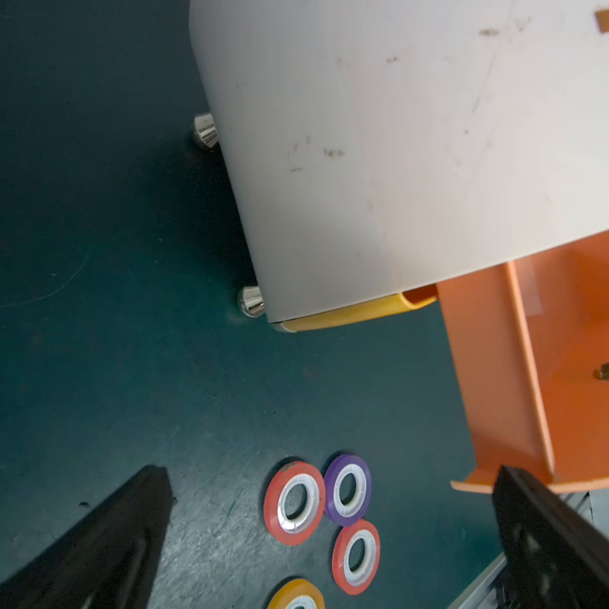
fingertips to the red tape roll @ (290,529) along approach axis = 0.094 m.
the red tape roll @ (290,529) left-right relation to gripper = Left.
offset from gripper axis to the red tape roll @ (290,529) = 0.034 m to the left / 0.178 m down.
